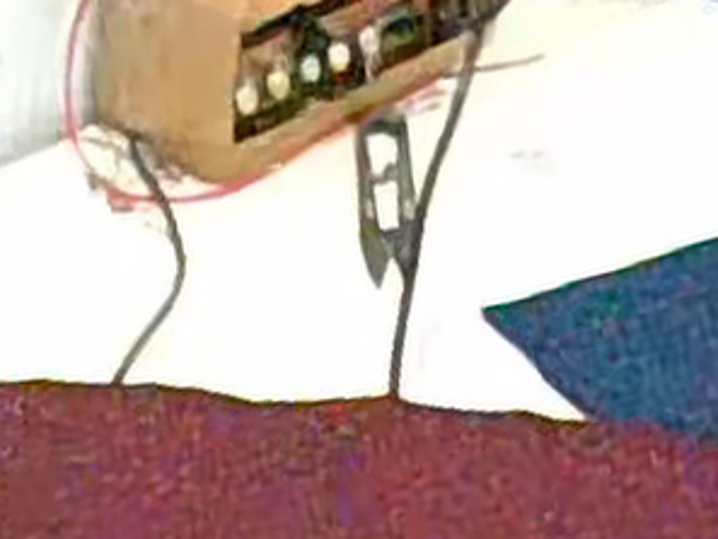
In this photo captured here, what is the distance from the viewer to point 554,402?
631mm

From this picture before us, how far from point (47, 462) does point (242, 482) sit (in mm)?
62

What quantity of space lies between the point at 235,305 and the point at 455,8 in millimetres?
208

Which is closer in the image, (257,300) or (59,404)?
(59,404)

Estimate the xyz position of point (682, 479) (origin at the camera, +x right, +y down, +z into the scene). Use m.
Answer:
(0.104, 0.067, 0.590)

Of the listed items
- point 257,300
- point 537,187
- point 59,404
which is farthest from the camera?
point 537,187

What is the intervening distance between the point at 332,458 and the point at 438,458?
0.115ft

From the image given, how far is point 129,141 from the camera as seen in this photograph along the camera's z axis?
74.0cm

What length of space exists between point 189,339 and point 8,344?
2.48 inches

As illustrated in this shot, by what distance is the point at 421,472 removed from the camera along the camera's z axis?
1.933 feet

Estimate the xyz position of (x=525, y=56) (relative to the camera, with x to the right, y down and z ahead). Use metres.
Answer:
(0.074, -0.095, 0.815)

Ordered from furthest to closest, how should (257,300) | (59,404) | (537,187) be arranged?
(537,187) > (257,300) > (59,404)

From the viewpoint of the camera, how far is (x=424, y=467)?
0.59 m

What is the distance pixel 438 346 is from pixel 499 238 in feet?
0.23

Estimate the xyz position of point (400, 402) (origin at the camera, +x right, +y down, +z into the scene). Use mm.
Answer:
(14, 45, 626)

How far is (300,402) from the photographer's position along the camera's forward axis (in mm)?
621

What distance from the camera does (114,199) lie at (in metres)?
0.71

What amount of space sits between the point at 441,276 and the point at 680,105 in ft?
0.54

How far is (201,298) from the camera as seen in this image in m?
0.67

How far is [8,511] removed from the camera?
54.4 cm

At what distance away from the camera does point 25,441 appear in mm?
580

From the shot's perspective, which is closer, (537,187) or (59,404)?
(59,404)
